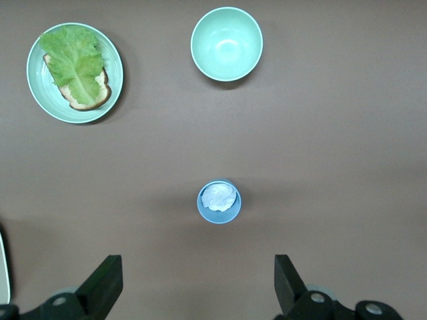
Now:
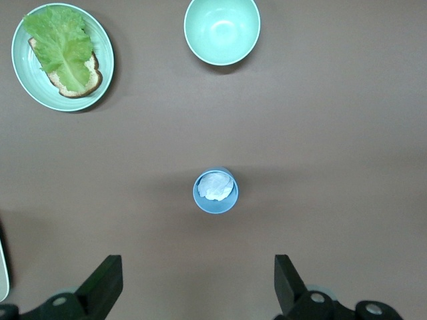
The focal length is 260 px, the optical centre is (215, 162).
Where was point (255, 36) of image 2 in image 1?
[258, 54]
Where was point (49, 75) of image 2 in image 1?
[61, 88]
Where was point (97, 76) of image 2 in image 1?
[107, 90]
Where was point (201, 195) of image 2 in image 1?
[205, 206]
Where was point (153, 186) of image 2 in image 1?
[157, 196]
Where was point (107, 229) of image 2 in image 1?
[111, 239]
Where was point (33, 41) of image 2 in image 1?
[47, 57]
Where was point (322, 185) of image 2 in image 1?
[323, 197]
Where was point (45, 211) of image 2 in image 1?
[50, 220]
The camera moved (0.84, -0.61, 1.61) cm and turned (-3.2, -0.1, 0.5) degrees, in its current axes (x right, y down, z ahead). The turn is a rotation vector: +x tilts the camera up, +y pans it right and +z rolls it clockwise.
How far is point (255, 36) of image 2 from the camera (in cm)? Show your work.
Same point in image 1: (258, 54)
Lens distortion: small
With the camera's turn undone = (258, 54) rotated by (3.2, 0.1, -0.5) degrees = (259, 36)
Shift in x = 259 - 255 = 4 px, too small to triangulate
Estimated depth ≈ 46.1 cm
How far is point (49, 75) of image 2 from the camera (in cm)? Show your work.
Same point in image 1: (61, 88)
Lens distortion: small
With the camera's turn undone = (61, 88) rotated by (3.2, 0.1, -0.5) degrees = (58, 73)
Shift in x = 58 - 49 = 9 px, too small to triangulate
Estimated depth ≈ 51.3 cm
